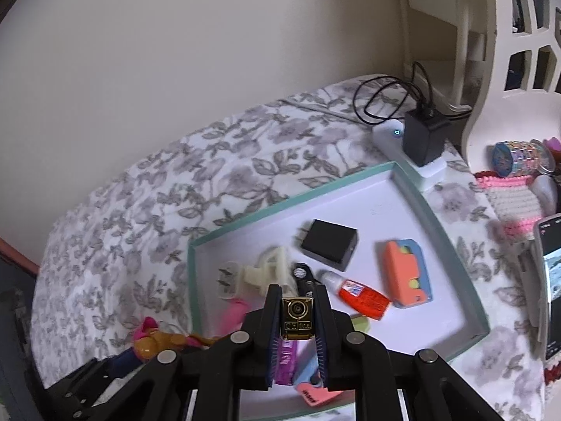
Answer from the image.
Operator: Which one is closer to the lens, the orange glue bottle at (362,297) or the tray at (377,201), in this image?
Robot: The orange glue bottle.
